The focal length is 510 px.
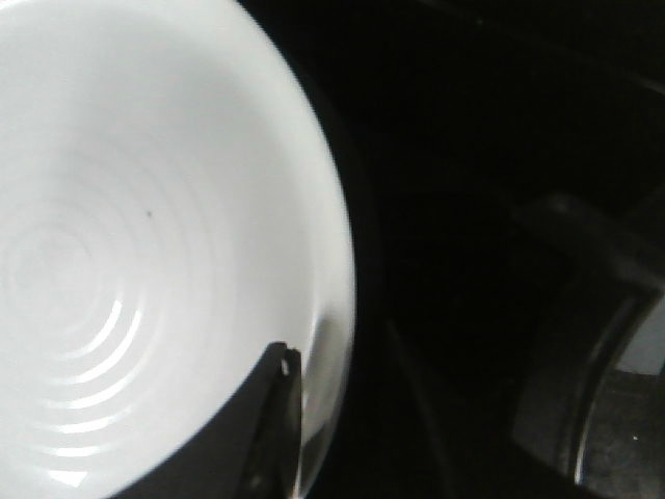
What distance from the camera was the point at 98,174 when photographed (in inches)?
5.87

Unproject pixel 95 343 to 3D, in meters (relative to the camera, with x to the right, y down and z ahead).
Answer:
(-0.069, 0.031, 0.152)

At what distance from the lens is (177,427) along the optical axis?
14.1 cm

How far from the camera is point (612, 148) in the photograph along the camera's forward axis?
123 mm

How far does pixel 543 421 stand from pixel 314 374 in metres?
0.053

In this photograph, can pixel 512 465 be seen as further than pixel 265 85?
No

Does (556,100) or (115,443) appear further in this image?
(115,443)

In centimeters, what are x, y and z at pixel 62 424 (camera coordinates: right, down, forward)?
(-7.9, 5.5, 15.3)

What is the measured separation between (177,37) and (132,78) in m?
0.018

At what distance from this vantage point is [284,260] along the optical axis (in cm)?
13.0

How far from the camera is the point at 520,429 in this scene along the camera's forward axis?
0.119m

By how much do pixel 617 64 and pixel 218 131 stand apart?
10.1 cm

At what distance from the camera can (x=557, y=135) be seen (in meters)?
0.126

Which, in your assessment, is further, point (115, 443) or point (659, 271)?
point (115, 443)

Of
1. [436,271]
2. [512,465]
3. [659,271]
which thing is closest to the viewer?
[512,465]

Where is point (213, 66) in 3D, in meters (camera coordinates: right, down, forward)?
(-0.030, -0.044, 0.133)

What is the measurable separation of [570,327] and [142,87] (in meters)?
0.125

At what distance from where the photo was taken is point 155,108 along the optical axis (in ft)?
0.469

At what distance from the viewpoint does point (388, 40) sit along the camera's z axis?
0.135m

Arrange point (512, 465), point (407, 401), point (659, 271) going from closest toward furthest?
point (512, 465)
point (407, 401)
point (659, 271)

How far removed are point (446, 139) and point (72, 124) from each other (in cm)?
10.6

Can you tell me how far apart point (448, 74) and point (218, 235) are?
0.243 feet

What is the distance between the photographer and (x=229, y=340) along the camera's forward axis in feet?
0.455
